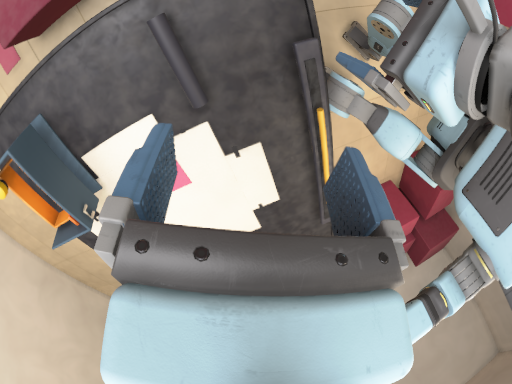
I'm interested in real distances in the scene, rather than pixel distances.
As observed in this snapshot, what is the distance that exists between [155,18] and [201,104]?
19.3 centimetres

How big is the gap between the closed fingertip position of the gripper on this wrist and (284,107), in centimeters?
42.6

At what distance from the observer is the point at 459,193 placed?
0.398 metres

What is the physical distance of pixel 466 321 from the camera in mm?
1554

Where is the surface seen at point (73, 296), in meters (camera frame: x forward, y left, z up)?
(1.671, 1.895, -1.085)

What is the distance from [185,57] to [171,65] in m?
0.029

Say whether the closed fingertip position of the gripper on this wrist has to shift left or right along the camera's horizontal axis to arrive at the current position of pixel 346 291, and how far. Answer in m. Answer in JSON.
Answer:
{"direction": "right", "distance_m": 0.027}

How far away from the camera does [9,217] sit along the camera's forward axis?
1.047m

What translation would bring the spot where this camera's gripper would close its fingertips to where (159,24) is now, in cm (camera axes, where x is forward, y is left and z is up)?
(15.8, 16.2, 26.1)

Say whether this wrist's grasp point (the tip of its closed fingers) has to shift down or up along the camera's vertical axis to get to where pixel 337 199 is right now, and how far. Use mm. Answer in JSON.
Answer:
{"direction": "down", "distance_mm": 23}

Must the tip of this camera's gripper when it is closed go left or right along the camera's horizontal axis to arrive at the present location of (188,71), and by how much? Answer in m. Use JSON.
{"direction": "left", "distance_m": 0.125}

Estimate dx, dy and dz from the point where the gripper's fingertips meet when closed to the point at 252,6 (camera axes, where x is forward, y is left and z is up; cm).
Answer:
(20.0, 0.8, 32.8)

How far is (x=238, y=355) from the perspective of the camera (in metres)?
0.045

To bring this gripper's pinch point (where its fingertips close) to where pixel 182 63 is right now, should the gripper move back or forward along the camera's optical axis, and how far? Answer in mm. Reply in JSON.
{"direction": "forward", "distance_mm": 222}

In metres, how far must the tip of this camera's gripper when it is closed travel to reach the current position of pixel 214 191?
0.520

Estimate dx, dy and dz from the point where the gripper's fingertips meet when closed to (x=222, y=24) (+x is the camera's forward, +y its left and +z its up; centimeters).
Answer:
(21.5, 6.3, 29.3)

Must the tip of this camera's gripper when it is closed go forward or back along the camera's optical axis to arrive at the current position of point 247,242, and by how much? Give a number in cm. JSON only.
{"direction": "back", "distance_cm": 6.3}

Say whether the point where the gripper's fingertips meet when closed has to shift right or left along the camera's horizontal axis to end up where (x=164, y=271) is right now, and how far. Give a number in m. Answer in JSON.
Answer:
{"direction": "left", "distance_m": 0.026}

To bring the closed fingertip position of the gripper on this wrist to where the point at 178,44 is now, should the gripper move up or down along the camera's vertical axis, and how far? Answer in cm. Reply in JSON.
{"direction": "up", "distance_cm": 24.1}

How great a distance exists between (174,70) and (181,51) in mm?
38
